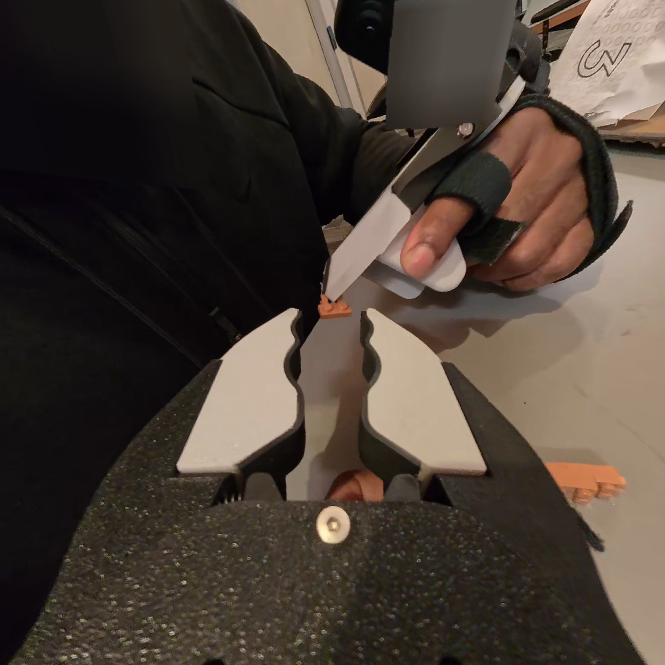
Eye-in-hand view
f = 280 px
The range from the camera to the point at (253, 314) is 24.0cm.
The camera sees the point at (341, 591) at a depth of 4.2cm.
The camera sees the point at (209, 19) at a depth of 22.1cm.
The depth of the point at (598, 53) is 28.3cm.
